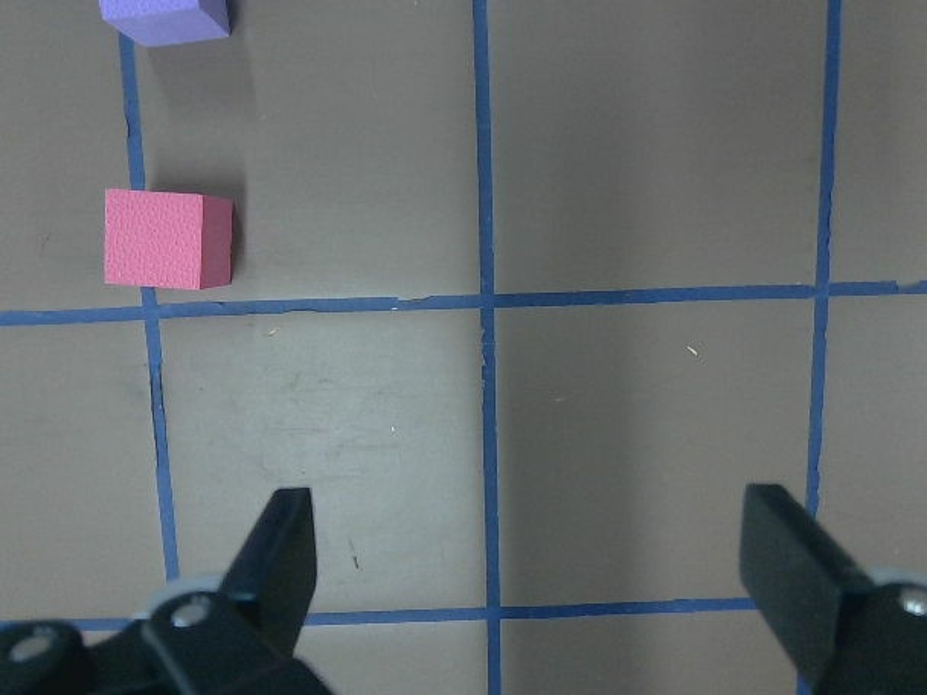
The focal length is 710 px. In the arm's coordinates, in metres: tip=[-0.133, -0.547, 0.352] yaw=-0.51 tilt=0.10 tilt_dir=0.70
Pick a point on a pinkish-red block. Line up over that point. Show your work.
Pinkish-red block: at (166, 238)
Spot straight below the gripper: (487, 324)
Gap right in the image ≈ -0.199 m
Gap up in the image ≈ 0.064 m
Image right, in the arm's axes = (cos(yaw), sin(yaw)) = (cos(-0.51), sin(-0.51)) = (0.873, -0.488)
Image up, in the arm's axes = (-sin(yaw), cos(yaw)) = (0.488, 0.873)
Move = gap right × image right + gap up × image up = -0.199 × (0.873, -0.488) + 0.064 × (0.488, 0.873) = (-0.142, 0.153) m
Target = tip + move = (-0.133, -0.547) + (-0.142, 0.153) = (-0.275, -0.394) m
Distance to move = √((-0.142)² + 0.153²) = 0.209 m
Lined up to begin with (within 0.02 m)? 0.209 ≥ 0.02, so no
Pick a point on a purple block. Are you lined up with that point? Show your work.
Purple block: at (156, 2)
Spot straight below the gripper: (487, 324)
Gap right in the image ≈ -0.193 m
Gap up in the image ≈ 0.202 m
Image right, in the arm's axes = (cos(yaw), sin(yaw)) = (cos(-0.51), sin(-0.51)) = (0.873, -0.488)
Image up, in the arm's axes = (-sin(yaw), cos(yaw)) = (0.488, 0.873)
Move = gap right × image right + gap up × image up = -0.193 × (0.873, -0.488) + 0.202 × (0.488, 0.873) = (-0.070, 0.271) m
Target = tip + move = (-0.133, -0.547) + (-0.070, 0.271) = (-0.203, -0.276) m
Distance to move = √((-0.070)² + 0.271²) = 0.280 m
Lined up (within 0.02 m)? 0.280 ≥ 0.02, so no
